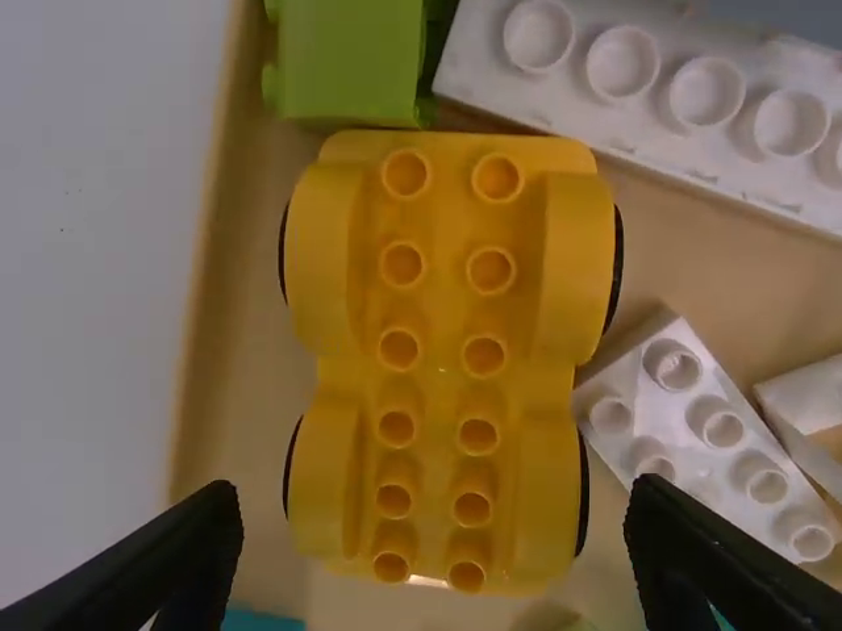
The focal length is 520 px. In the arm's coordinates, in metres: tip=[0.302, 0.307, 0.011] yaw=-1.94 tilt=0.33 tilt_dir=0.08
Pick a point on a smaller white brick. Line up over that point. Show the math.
Smaller white brick: pixel (712, 429)
Going straight down, the gripper lands at: (456, 431)
Offset right in the picture ≈ 0.057 m
Offset up in the picture ≈ 0.008 m
Picture right, in the arm's axes = (cos(yaw), sin(yaw)) = (cos(-1.94), sin(-1.94)) = (-0.361, -0.933)
Picture up, in the arm's axes = (-sin(yaw), cos(yaw)) = (0.933, -0.361)
Move = offset right * picture right + offset up * picture up = 0.057 * (-0.361, -0.933) + 0.008 * (0.933, -0.361) = (-0.013, -0.056) m
Target = tip + move = (0.302, 0.307) + (-0.013, -0.056) = (0.289, 0.251) m
Distance to move = sqrt((-0.013)^2 + (-0.056)^2) = 0.057 m
Lined up before the move (within 0.02 m)? 0.057 >= 0.02, so no
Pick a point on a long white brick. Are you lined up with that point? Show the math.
Long white brick: pixel (658, 99)
Going straight down, the gripper lands at: (456, 431)
Offset right in the picture ≈ 0.040 m
Offset up in the picture ≈ 0.076 m
Picture right, in the arm's axes = (cos(yaw), sin(yaw)) = (cos(-1.94), sin(-1.94)) = (-0.361, -0.933)
Picture up, in the arm's axes = (-sin(yaw), cos(yaw)) = (0.933, -0.361)
Move = offset right * picture right + offset up * picture up = 0.040 * (-0.361, -0.933) + 0.076 * (0.933, -0.361) = (0.056, -0.065) m
Target = tip + move = (0.302, 0.307) + (0.056, -0.065) = (0.358, 0.242) m
Distance to move = sqrt(0.056^2 + (-0.065)^2) = 0.086 m
Lined up (within 0.02 m)? 0.086 >= 0.02, so no
